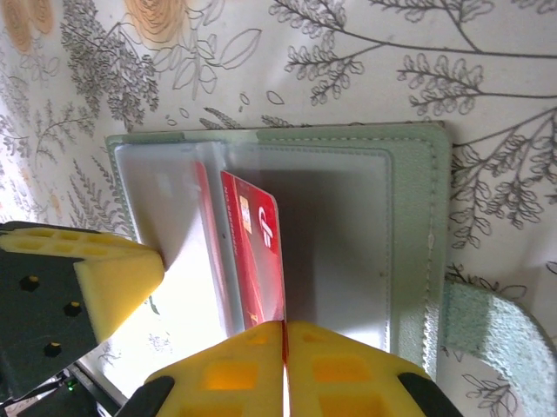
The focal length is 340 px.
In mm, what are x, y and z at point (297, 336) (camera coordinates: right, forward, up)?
(4, 80, -30)

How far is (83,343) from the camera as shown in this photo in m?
0.132

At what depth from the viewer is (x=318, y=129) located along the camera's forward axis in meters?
0.101

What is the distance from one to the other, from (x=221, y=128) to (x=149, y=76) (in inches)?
1.82

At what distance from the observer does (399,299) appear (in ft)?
0.314

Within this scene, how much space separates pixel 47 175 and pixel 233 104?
0.721 feet

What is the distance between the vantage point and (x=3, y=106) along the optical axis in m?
0.277

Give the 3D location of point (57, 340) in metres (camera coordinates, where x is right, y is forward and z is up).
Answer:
(-0.085, 0.128, -0.050)

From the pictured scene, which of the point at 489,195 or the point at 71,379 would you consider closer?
the point at 489,195

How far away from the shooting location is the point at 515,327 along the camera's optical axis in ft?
0.272

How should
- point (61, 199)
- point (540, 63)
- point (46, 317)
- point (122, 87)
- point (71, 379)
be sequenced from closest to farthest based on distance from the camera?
point (540, 63) → point (46, 317) → point (122, 87) → point (61, 199) → point (71, 379)

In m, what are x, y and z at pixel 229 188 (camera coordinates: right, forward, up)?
(-0.018, 0.120, 0.007)

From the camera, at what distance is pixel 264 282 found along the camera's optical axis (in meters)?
0.104

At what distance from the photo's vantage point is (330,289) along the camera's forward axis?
0.112m

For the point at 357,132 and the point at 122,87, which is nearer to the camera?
the point at 357,132

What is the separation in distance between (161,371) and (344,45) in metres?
0.088

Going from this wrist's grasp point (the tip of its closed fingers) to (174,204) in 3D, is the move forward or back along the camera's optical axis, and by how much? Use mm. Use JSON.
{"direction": "forward", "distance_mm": 51}

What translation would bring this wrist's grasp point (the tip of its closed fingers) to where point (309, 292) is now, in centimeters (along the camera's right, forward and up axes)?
(0.9, 2.4, 0.6)

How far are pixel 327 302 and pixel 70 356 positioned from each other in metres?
0.102

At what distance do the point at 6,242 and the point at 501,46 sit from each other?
16.9 cm

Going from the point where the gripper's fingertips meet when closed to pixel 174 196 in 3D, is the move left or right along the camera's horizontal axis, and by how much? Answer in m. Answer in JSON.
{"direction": "left", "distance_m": 0.046}

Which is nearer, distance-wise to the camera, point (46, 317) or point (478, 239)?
point (478, 239)

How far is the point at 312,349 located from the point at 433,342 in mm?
42

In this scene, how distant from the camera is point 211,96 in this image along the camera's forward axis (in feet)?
0.410

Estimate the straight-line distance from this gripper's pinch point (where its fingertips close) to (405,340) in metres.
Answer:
0.035

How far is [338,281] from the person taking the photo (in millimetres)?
108

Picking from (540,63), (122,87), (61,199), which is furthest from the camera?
(61,199)
